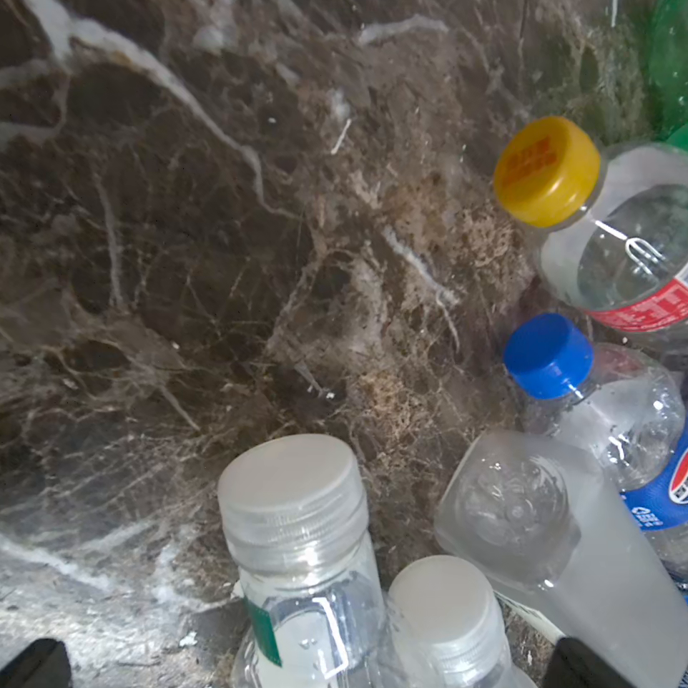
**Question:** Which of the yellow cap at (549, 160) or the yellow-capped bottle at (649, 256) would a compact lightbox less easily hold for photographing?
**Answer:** The yellow-capped bottle.

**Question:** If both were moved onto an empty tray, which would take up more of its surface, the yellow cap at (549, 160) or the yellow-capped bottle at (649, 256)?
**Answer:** The yellow-capped bottle.

